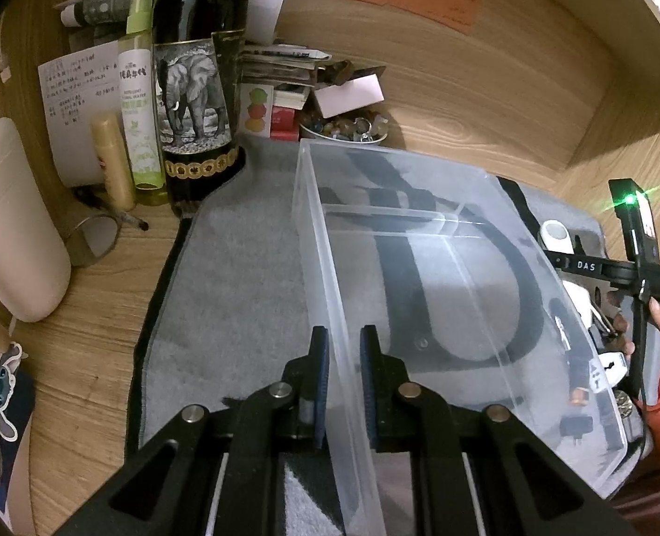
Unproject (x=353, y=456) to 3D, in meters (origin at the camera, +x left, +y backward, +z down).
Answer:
(-0.007, -0.076, 0.059)

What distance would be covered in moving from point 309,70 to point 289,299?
0.651 feet

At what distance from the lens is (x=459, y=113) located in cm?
35.2

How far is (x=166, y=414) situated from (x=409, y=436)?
0.139 m

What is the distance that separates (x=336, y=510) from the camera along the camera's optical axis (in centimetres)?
11.1

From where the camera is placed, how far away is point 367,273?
219mm

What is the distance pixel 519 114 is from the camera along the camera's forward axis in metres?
0.340

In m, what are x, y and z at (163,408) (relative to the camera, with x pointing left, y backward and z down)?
(0.098, -0.131, 0.081)

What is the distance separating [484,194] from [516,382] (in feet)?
0.520

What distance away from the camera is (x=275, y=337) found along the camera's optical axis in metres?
0.175

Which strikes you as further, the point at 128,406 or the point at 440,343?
the point at 440,343

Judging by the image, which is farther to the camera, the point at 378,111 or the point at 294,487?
the point at 378,111

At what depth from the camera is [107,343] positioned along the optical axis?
15.4 centimetres

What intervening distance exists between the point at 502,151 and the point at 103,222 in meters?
0.573

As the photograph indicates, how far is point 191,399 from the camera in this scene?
0.139m

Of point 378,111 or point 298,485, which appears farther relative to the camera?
point 378,111

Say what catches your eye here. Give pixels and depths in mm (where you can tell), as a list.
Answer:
- clear plastic box [438, 216]
- grey mat [233, 265]: 202 mm
- white plug [611, 365]
- green spray bottle [140, 102]: 167 mm
- elephant label [196, 97]: 152 mm

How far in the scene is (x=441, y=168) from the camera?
0.691 ft
